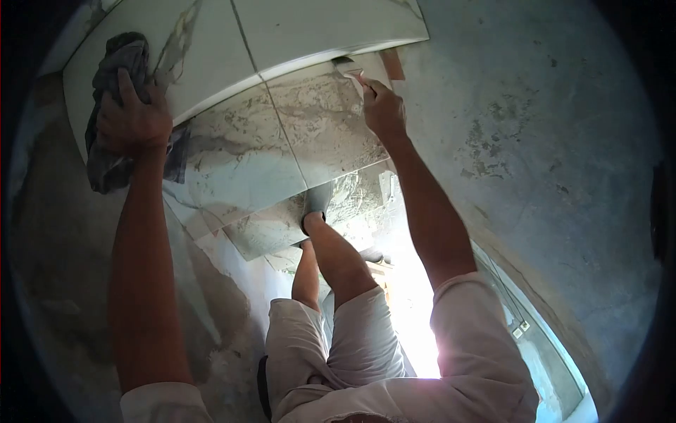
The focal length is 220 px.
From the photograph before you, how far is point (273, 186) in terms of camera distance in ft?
1.740

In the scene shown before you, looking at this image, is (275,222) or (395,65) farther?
(275,222)

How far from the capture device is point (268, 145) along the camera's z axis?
0.475m

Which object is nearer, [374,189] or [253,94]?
[253,94]

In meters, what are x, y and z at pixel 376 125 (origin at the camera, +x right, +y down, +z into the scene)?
(0.064, -0.150, 0.335)

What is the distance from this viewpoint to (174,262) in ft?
1.353

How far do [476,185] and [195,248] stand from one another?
0.734m

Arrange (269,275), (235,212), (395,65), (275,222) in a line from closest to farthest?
(395,65)
(235,212)
(275,222)
(269,275)

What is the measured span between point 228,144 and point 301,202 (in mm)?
394

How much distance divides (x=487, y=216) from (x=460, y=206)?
0.094 meters

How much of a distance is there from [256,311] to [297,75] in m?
0.779

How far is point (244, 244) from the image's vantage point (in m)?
0.825

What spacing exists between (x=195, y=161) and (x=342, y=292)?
0.461 m

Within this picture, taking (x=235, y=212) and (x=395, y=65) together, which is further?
(x=235, y=212)

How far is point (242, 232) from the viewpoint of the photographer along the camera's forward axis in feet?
2.616

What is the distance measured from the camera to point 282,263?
121.0cm

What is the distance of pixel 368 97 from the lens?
339mm

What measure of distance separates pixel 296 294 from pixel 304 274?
0.110m

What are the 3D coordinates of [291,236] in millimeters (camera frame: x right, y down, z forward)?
(-189, 83, 873)

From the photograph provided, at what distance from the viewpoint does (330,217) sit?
2.861 feet

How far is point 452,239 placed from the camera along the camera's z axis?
271 millimetres

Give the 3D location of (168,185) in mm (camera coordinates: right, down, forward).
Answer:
(-431, -76, 423)

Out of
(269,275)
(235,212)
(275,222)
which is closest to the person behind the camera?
(235,212)
